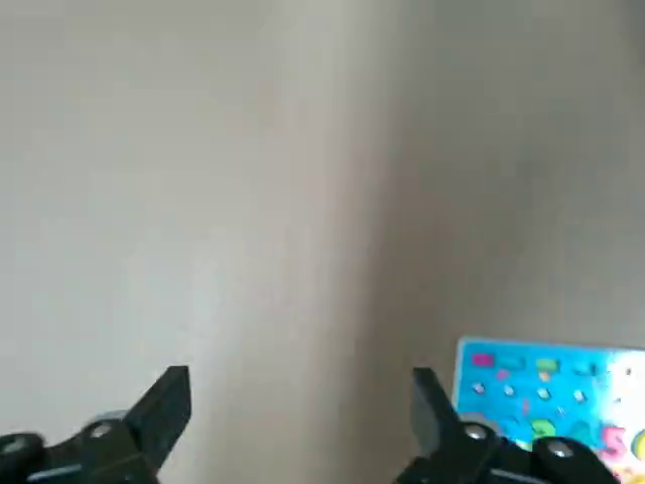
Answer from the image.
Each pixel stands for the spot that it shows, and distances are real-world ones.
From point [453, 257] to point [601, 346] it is 7.5 inches.
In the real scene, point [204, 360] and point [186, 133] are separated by 9.9 inches, point to point.
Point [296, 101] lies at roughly 16.5 inches from the camera.
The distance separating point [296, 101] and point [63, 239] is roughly 11.8 inches.
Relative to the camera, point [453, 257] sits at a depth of 16.6 inches.
